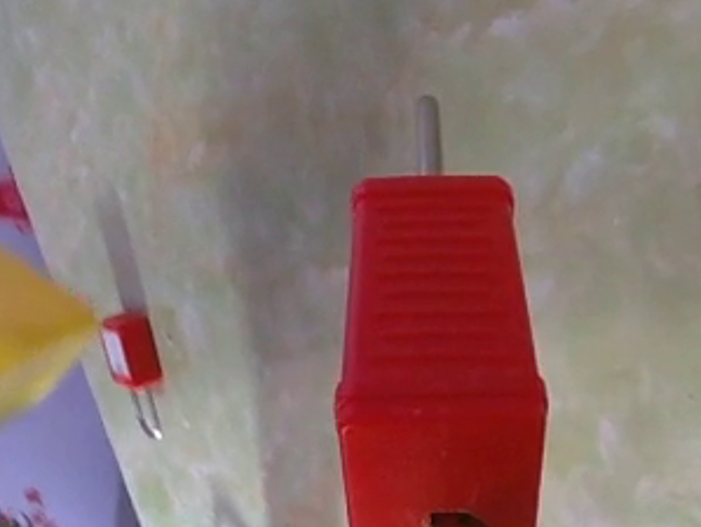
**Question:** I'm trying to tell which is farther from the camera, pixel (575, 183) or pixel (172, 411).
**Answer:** I'd go with pixel (172, 411).

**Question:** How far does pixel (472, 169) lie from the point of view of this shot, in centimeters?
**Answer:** Roughly 33.2cm.

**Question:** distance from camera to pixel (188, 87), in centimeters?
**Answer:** 48.3cm, roughly.

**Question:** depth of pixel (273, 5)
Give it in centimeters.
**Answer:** I'd estimate 40.5cm.

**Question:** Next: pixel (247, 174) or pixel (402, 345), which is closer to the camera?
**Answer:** Pixel (402, 345) is the nearer one.

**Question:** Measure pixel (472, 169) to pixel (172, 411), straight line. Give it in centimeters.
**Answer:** Around 35.9cm, point to point.

